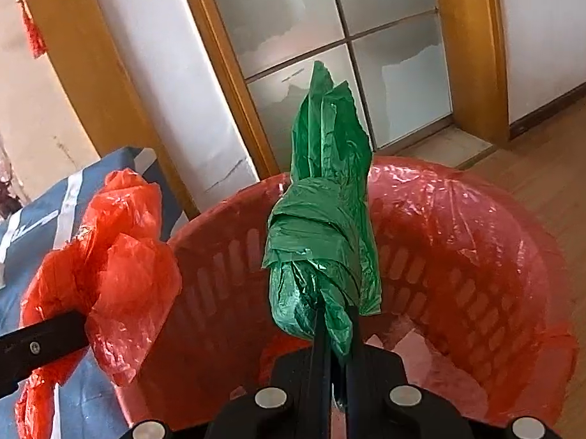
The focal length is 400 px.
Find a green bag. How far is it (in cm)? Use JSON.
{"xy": [322, 251], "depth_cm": 12.3}
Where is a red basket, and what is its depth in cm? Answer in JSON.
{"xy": [471, 268], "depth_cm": 30.4}
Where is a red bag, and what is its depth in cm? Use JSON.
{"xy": [113, 274], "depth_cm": 15.1}
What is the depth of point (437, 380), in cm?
32.4
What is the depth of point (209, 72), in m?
0.92
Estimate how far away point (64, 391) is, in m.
0.20
